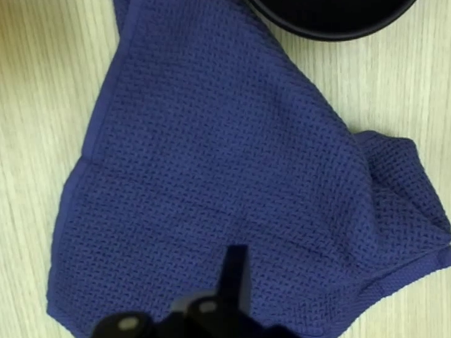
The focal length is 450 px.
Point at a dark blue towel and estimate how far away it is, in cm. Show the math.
Pixel: (223, 162)
Endpoints: (76, 165), (424, 173)
Size in pixels = √((424 - 76)² + (173 - 165)²) = 348 px
True size ≈ 21.7 cm
Distance = focal length · true size / size in pixels = 450 · 21.7 / 348 = 28.1 cm
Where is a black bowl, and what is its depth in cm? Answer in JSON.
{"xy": [324, 16], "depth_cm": 26.6}
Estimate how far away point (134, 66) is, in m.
0.27
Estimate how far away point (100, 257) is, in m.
0.28
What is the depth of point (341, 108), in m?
0.32
